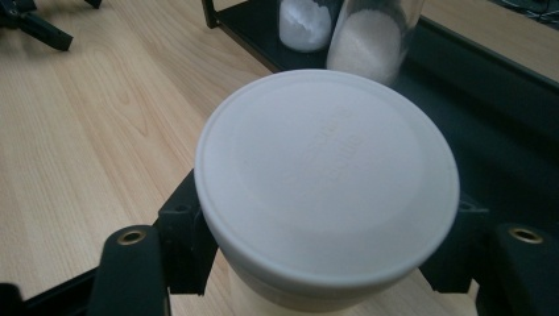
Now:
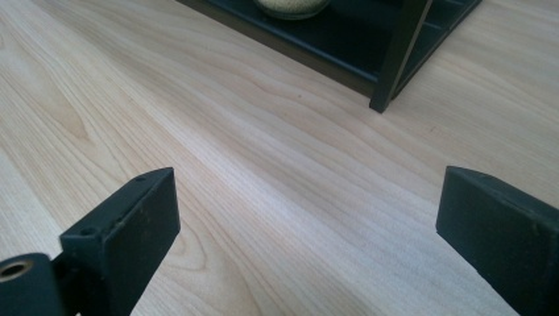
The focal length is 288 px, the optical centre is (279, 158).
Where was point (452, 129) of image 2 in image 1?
out of view
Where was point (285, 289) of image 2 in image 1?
out of view
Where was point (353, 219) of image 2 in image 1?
out of view
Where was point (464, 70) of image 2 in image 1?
out of view
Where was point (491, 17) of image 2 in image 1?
out of view
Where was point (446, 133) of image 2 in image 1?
out of view
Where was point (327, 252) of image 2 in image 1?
out of view
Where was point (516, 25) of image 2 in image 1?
out of view
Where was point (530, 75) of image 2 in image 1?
out of view
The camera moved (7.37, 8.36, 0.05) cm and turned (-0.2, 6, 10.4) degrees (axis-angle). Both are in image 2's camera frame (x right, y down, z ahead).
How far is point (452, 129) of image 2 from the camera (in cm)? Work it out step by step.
Match in image 1: out of view, so can't triangulate
Estimated depth: about 15.0 cm
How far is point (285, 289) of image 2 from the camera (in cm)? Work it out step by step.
Match in image 1: out of view, so can't triangulate
Estimated depth: about 10.8 cm
